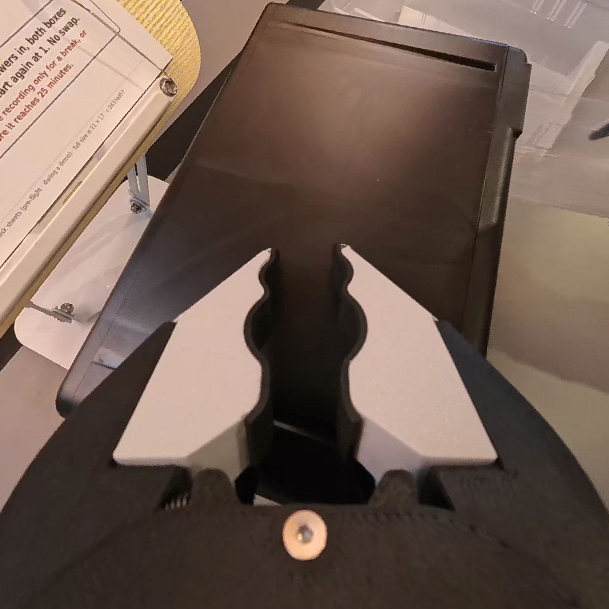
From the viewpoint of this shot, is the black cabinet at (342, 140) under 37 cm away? yes
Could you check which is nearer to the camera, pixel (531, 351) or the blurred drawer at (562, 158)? the blurred drawer at (562, 158)
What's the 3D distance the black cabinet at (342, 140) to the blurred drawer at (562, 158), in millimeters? 122 mm
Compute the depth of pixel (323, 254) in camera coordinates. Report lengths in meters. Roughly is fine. 0.16 m
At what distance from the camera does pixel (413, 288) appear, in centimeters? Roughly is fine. 15 cm
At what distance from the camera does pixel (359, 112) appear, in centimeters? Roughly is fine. 18 cm
